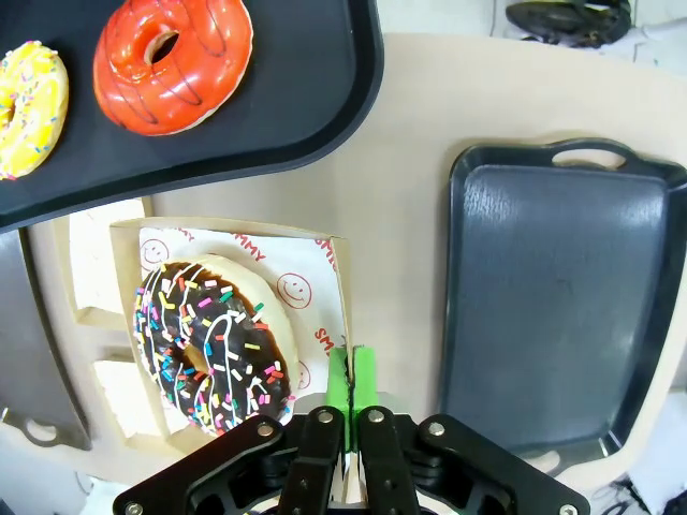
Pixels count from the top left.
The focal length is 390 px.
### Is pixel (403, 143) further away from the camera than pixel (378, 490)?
Yes.

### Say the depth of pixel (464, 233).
About 345 mm.

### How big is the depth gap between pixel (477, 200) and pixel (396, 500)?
About 264 mm.

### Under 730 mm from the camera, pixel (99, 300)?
Yes.

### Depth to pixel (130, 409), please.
About 429 mm.

